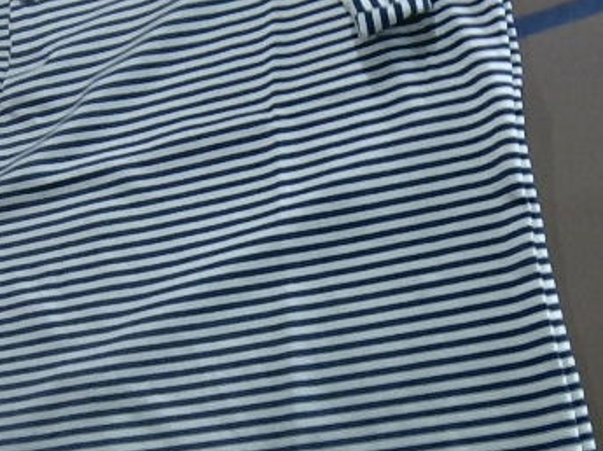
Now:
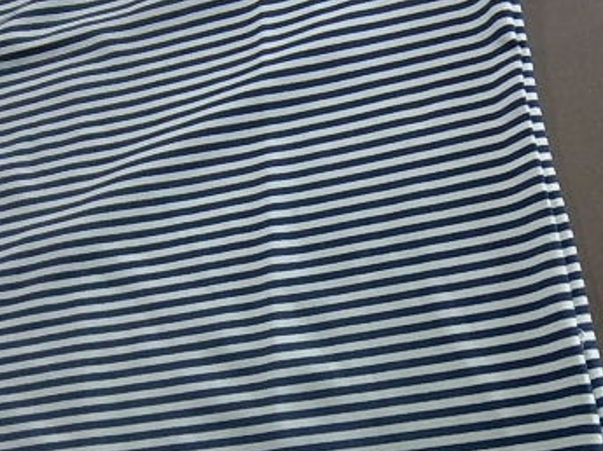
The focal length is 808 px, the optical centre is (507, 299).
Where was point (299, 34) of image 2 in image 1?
[315, 178]
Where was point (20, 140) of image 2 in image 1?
[47, 274]
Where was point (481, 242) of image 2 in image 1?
[495, 397]
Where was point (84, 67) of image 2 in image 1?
[108, 202]
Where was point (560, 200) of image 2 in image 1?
[570, 359]
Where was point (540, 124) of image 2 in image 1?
[551, 282]
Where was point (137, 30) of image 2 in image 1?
[158, 166]
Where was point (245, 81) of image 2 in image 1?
[264, 224]
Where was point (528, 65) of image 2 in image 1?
[538, 221]
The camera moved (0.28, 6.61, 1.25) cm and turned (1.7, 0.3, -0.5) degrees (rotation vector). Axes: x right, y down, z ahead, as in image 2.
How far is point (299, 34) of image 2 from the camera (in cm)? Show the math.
In image 1: (315, 178)
Lens distortion: small
Without the rotation = (315, 178) rotated by (-1.7, -0.3, 0.5) degrees = (312, 201)
Parallax in y = 201 - 34 = 167 px
Pixels from centre = 201 - 299 = -98 px
Depth = (focal length × move down - pixels from centre × move ahead) / parallax = (808 × 6.61 - (-98) × 1.25) / 167 = (5340.88 - (-122.5)) / 167 = 5463.38 / 167 = 32.7 cm
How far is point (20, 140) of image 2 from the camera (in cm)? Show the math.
In image 1: (47, 274)
Lens distortion: small
Without the rotation = (47, 274) rotated by (-1.7, -0.3, 0.5) degrees = (42, 294)
Parallax in y = 294 - 140 = 154 px
Pixels from centre = 294 - 299 = -5 px
Depth = (focal length × move down - pixels from centre × move ahead) / parallax = (808 × 6.61 - (-5) × 1.25) / 154 = (5340.88 - (-6.25)) / 154 = 5347.13 / 154 = 34.7 cm
